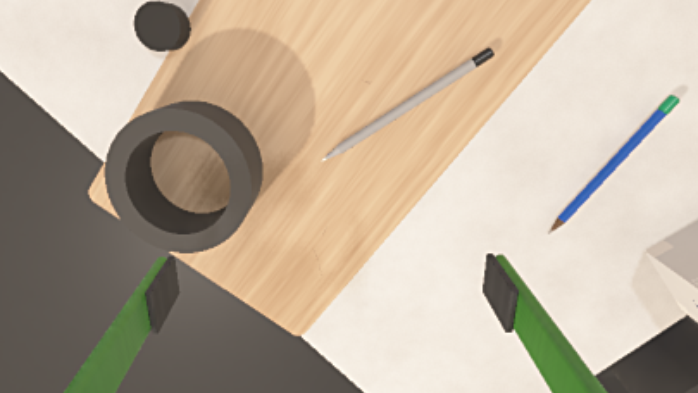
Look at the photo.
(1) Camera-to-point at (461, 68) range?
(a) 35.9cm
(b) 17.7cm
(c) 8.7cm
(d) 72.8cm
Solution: (a) 35.9cm
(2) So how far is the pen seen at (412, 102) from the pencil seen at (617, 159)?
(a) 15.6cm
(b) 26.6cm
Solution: (a) 15.6cm
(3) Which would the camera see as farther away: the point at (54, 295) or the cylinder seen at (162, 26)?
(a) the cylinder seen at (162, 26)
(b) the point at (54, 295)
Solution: (b) the point at (54, 295)
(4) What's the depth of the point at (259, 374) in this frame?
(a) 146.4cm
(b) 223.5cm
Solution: (a) 146.4cm
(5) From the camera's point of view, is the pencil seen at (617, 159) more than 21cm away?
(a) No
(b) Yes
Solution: (b) Yes
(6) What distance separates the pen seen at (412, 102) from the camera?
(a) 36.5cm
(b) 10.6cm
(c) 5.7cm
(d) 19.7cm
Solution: (a) 36.5cm
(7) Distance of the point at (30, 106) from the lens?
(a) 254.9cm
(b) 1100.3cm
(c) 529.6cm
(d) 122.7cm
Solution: (d) 122.7cm
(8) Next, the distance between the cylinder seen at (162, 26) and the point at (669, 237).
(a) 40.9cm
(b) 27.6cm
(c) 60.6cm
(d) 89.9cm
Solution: (a) 40.9cm
